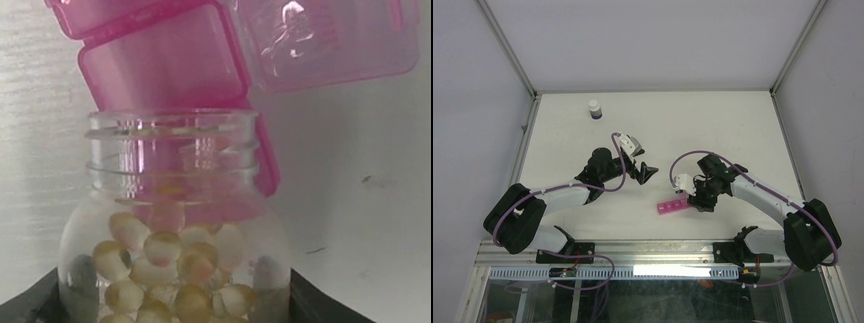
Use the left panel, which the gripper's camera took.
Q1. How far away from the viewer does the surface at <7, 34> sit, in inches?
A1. Approximately 5.5 inches.

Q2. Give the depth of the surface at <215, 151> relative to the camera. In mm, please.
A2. Approximately 93 millimeters.

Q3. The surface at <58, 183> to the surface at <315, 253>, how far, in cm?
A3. Approximately 9.1 centimeters.

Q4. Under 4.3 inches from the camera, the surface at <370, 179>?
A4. Nope.

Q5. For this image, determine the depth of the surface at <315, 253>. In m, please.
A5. Approximately 0.171 meters.

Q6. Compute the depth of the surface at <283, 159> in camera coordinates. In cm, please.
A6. Approximately 15.8 centimeters.

